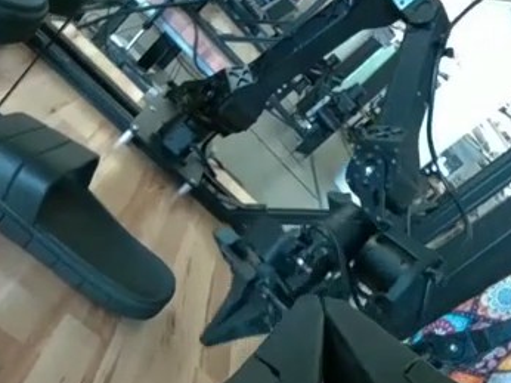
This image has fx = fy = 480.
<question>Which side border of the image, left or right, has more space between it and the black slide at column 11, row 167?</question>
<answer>right</answer>
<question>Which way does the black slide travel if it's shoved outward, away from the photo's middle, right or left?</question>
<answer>left</answer>
